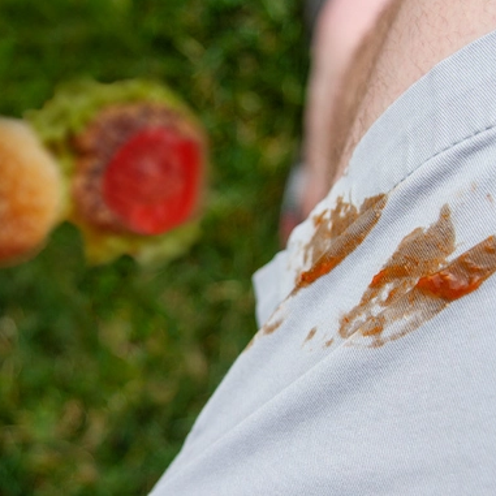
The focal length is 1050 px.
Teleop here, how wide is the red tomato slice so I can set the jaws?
7.4 centimeters
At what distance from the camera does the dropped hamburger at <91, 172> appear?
71.9 centimeters
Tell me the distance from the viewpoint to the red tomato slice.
73.0 centimeters
